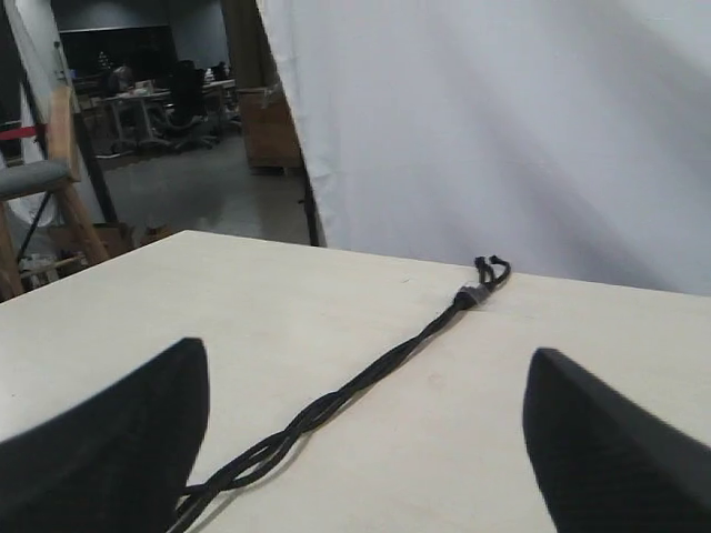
- What is the distance between the point at x=50, y=504 and the point at x=611, y=414, measured point to point, in inches? Round it.
= 3
- Please determine whether the point at x=630, y=179 is closer to the camera than the point at x=50, y=504. True or false?
= False
- Checking: how far is the point at x=99, y=191 from the point at x=630, y=179, in inches? Round it.
= 106
- What depth would a depth sensor at the camera report for the point at x=153, y=319, in inches? Round it.
= 30
